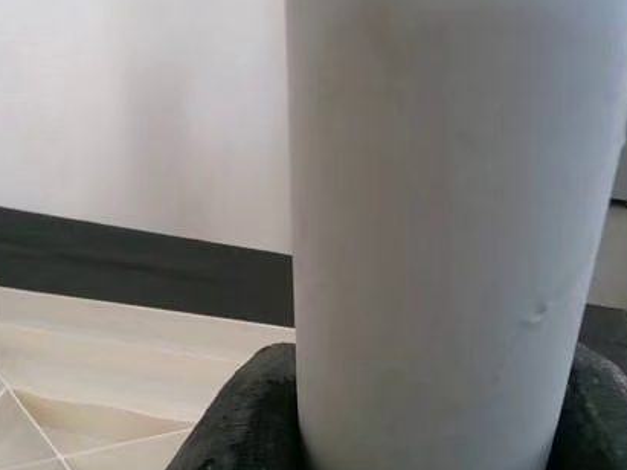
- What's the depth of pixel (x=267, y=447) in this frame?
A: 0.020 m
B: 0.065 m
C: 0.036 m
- B: 0.065 m
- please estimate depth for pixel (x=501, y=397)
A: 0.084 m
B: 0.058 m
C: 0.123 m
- B: 0.058 m
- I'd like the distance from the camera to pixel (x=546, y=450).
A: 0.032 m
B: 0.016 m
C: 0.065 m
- C: 0.065 m
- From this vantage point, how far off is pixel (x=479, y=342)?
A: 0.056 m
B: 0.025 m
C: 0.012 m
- A: 0.056 m
